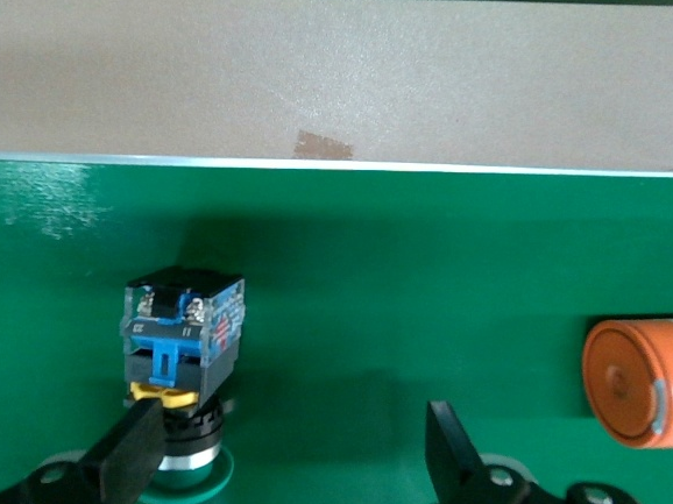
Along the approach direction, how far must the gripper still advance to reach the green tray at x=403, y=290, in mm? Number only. 13
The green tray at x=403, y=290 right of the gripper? Yes
